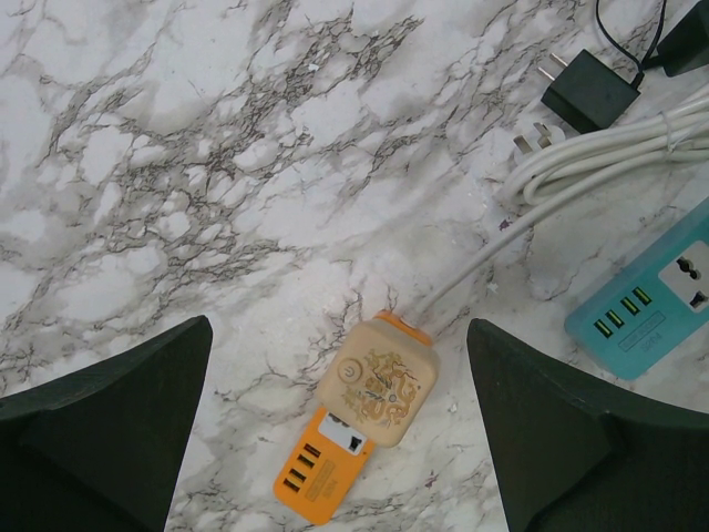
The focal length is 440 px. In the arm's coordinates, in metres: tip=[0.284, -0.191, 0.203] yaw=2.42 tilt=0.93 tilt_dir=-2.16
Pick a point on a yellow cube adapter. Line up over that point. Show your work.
Yellow cube adapter: pixel (372, 390)
Going straight down, the gripper lands at: (394, 307)
Error right in the image ≈ -0.004 m
Error up in the image ≈ -0.044 m
Image right, in the arm's axes = (cos(yaw), sin(yaw)) = (cos(2.42), sin(2.42)) = (-0.751, 0.661)
Image up, in the arm's axes = (-sin(yaw), cos(yaw)) = (-0.661, -0.751)
Move = error right × image right + error up × image up = -0.004 × (-0.751, 0.661) + (-0.044) × (-0.661, -0.751) = (0.032, 0.030) m
Goal = tip + move = (0.284, -0.191) + (0.032, 0.030) = (0.316, -0.161) m
Distance to move = √(0.032² + 0.030²) = 0.044 m
Lined up to begin with (within 0.02 m)? 0.044 ≥ 0.02, so no
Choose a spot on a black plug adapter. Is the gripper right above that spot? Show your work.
Black plug adapter: pixel (587, 94)
Going straight down, the gripper lands at: (394, 307)
Error right in the image ≈ 0.133 m
Error up in the image ≈ 0.142 m
Image right, in the arm's axes = (cos(yaw), sin(yaw)) = (cos(2.42), sin(2.42)) = (-0.751, 0.661)
Image up, in the arm's axes = (-sin(yaw), cos(yaw)) = (-0.661, -0.751)
Move = error right × image right + error up × image up = 0.133 × (-0.751, 0.661) + 0.142 × (-0.661, -0.751) = (-0.194, -0.019) m
Goal = tip + move = (0.284, -0.191) + (-0.194, -0.019) = (0.090, -0.210) m
Distance to move = √((-0.194)² + (-0.019)²) = 0.195 m
Lined up (within 0.02 m)? 0.195 ≥ 0.02, so no
